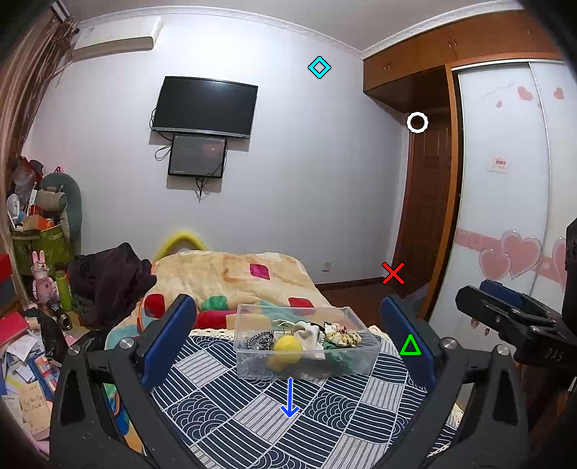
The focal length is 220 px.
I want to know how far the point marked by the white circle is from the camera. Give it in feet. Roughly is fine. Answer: 6 ft
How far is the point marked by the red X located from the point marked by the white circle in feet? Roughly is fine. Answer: 6 ft
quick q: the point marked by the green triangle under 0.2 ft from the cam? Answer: no
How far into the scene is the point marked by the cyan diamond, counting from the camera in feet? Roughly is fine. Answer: 5 ft
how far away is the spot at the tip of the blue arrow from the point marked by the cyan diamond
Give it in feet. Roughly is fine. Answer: 7 ft
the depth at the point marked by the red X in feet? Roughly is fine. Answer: 8 ft
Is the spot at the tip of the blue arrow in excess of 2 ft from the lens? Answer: no
